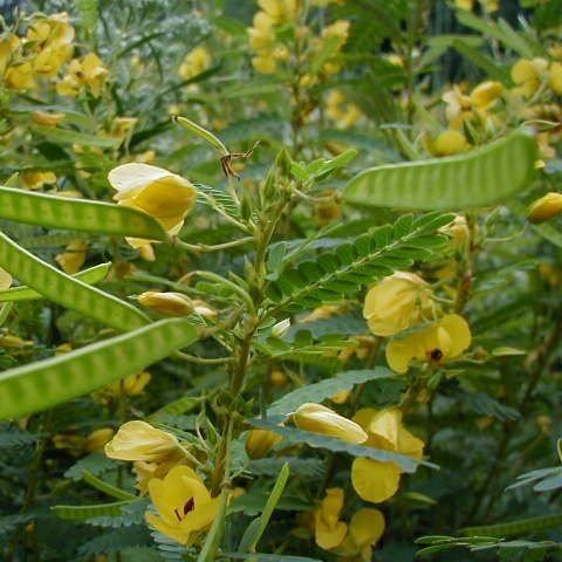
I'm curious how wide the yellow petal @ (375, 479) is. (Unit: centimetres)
1.3 cm.
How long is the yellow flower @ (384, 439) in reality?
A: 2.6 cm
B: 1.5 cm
A
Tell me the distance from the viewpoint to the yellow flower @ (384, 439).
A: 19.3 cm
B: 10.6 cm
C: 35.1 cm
C
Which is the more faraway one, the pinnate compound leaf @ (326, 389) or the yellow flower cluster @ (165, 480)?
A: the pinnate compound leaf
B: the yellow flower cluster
A
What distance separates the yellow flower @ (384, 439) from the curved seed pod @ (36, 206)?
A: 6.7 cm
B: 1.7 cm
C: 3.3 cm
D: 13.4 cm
D
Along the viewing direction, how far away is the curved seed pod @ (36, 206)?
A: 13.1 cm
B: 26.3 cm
B
